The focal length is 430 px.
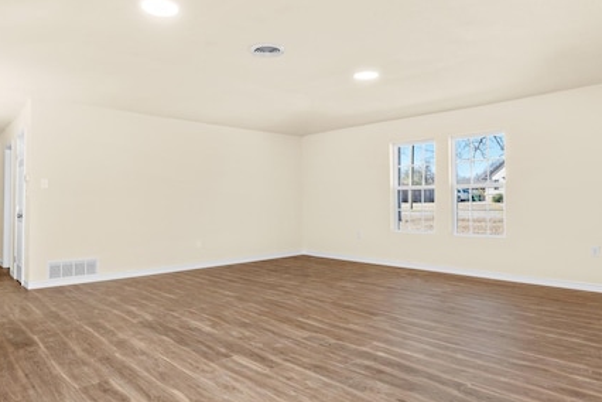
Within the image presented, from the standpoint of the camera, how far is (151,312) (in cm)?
404

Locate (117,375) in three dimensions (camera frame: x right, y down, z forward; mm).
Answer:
(-1121, 1066, 2540)

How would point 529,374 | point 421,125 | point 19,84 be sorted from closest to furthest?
point 529,374
point 19,84
point 421,125

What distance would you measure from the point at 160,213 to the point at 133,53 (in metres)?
3.05

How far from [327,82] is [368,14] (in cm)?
168

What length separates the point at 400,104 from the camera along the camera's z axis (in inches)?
229

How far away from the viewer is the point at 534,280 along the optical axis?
559cm

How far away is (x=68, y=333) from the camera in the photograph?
10.9 feet

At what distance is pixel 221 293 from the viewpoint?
16.1 ft

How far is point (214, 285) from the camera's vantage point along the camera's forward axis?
212 inches

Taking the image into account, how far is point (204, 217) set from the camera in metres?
6.82

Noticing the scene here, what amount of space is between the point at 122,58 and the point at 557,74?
4.31 m

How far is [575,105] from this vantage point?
208 inches

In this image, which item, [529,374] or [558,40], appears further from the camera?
[558,40]

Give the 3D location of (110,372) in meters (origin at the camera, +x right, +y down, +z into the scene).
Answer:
(-1.18, 1.07, 2.58)

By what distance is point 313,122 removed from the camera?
7.02 m

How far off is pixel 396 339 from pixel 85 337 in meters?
2.41

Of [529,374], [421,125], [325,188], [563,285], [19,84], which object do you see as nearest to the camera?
[529,374]

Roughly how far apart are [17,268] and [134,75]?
11.1 ft

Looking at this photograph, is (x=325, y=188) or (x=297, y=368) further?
(x=325, y=188)

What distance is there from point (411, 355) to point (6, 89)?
492 centimetres

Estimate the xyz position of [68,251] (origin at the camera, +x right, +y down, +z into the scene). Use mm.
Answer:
(-2958, 639, 5269)
